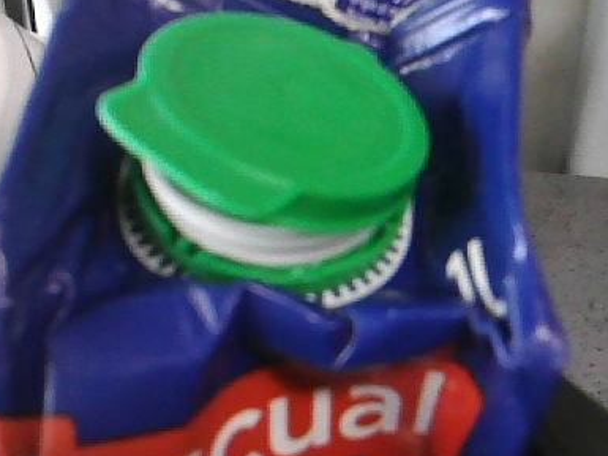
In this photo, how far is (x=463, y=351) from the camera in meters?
0.079

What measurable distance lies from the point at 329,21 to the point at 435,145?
0.025m

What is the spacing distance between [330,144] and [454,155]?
1.6cm

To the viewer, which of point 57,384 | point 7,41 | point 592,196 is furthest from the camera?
point 592,196

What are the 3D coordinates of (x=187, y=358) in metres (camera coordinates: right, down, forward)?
(-0.011, 0.012, 0.074)

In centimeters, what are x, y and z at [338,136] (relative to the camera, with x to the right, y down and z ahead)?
(0.4, -0.9, 7.8)

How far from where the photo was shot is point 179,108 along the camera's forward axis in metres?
0.074

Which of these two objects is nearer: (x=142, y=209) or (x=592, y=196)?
(x=142, y=209)

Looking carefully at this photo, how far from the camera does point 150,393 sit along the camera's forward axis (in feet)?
0.241

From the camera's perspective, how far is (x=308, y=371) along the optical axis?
7.9cm

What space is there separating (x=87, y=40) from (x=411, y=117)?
0.122ft

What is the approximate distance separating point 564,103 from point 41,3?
347mm

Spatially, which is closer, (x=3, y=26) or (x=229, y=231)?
(x=229, y=231)

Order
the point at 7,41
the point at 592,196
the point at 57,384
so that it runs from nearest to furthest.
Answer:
the point at 57,384 → the point at 7,41 → the point at 592,196

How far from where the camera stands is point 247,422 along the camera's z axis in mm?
80

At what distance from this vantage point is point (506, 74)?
0.274ft

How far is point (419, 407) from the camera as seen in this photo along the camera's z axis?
0.274ft

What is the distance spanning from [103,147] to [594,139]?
48.0 centimetres

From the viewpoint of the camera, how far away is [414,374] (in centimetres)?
8.1

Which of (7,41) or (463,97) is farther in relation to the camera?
(7,41)

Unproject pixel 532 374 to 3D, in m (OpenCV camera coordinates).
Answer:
(0.020, 0.013, 0.069)

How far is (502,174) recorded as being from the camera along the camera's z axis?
0.078 meters

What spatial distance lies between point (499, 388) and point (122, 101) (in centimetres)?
4.4
